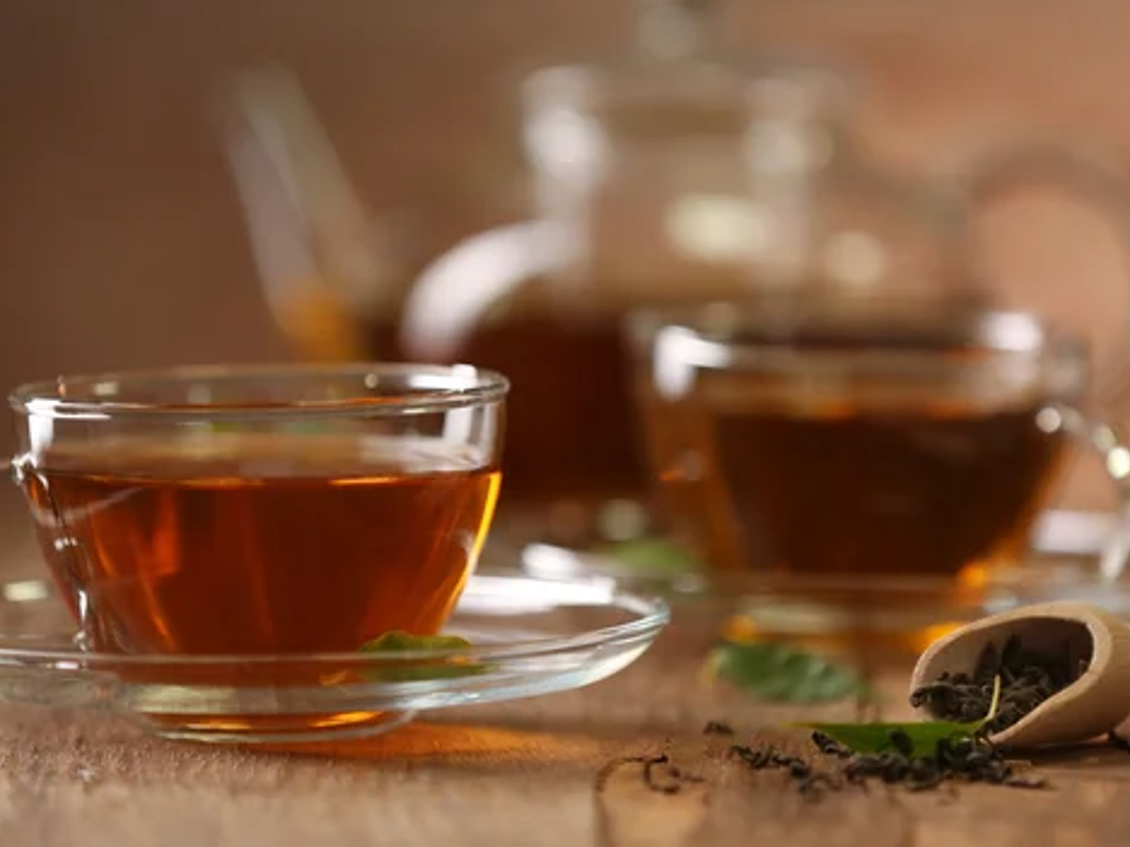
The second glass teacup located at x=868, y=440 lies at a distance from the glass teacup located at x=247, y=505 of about 7 inches.
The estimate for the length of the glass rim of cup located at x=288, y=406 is 3 inches.
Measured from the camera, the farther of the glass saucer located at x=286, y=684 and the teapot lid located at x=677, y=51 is the teapot lid.
